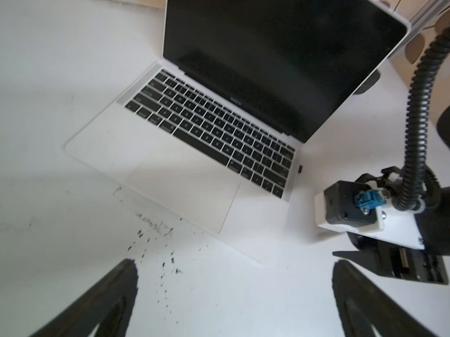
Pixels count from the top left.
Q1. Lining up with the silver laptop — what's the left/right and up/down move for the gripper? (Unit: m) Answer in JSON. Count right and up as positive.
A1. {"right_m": 0.053, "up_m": 0.089}

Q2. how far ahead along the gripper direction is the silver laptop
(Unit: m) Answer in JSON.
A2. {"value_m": 0.256}

